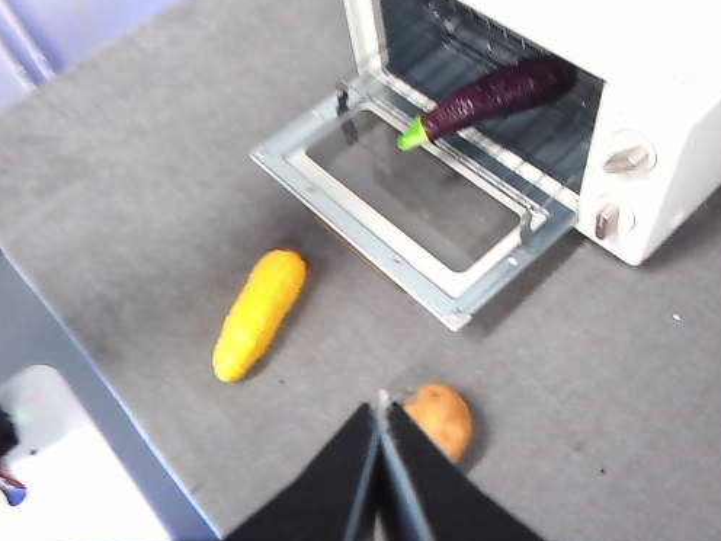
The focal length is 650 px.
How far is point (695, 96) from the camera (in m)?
0.428
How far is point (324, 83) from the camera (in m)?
0.763
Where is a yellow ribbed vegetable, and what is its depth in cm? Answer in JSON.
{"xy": [272, 290], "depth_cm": 59.1}
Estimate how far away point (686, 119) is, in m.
0.425
